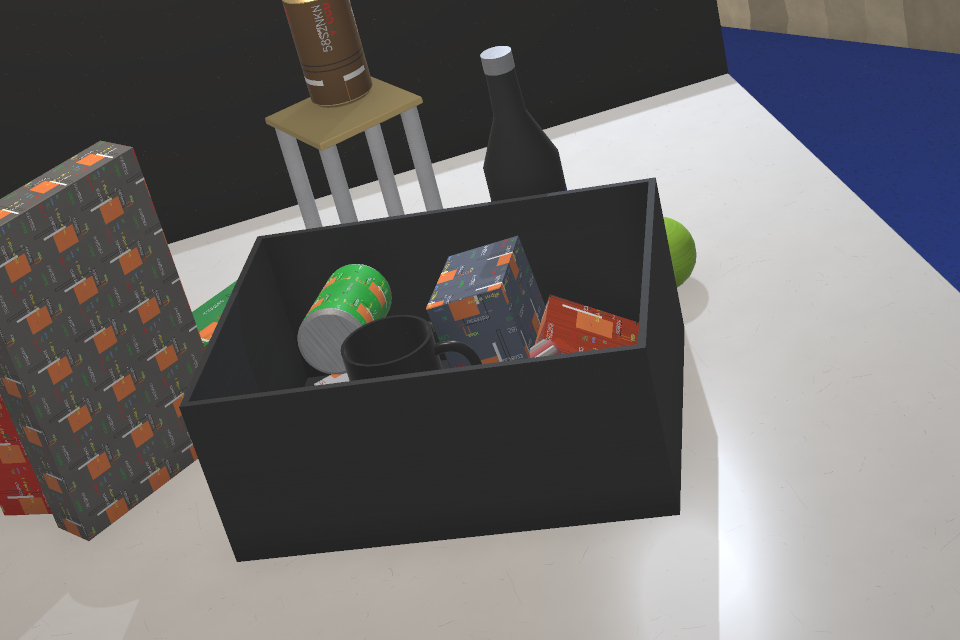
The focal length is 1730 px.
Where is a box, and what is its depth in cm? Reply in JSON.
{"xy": [94, 338], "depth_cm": 159.1}
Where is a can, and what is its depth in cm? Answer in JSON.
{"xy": [342, 314], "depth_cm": 156.7}
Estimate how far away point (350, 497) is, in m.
1.496
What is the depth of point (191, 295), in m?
2.023
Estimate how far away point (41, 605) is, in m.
1.560
